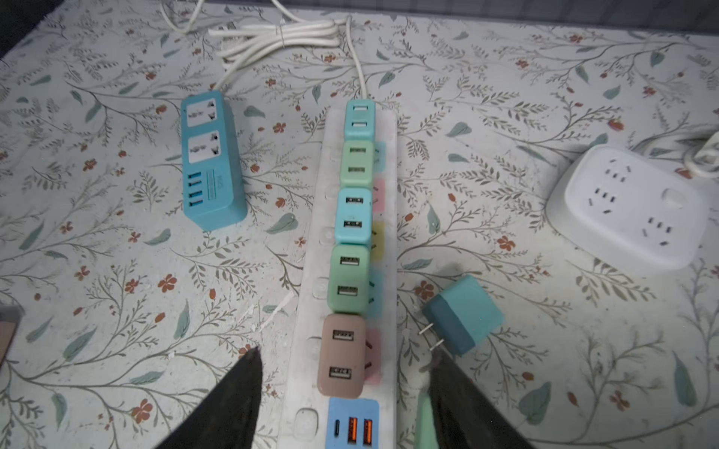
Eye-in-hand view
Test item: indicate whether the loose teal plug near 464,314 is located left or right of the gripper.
Right, no doubt.
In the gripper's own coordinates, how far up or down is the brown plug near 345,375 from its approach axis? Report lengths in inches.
It's 1.9 inches down.
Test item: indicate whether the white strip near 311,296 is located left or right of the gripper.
Left, no doubt.
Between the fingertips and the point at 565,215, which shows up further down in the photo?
The fingertips are further down in the photo.
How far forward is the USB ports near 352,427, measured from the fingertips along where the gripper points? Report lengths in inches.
Approximately 1.1 inches.
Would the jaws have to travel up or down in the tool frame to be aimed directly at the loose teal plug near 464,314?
It's down.
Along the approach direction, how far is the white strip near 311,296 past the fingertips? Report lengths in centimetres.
Looks like 9.4 centimetres.
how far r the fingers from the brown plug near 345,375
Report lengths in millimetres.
Roughly 55 millimetres.
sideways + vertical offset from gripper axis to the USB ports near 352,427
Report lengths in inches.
It's 0.2 inches right and 4.0 inches down in the gripper's frame.
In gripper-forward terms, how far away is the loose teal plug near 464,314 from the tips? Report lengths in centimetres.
Something like 7.8 centimetres.
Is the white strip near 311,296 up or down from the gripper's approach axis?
The gripper should go down.
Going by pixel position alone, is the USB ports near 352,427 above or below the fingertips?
The USB ports near 352,427 appears below the fingertips in the photo.
